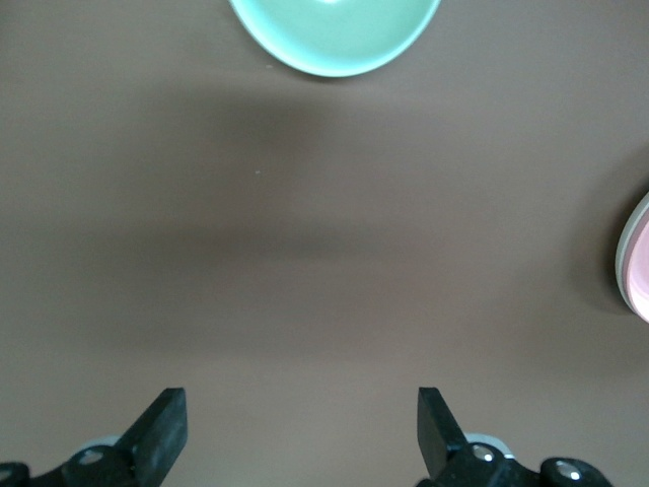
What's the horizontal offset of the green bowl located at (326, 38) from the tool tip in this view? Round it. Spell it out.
right one centimetre
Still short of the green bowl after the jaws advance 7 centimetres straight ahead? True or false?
true
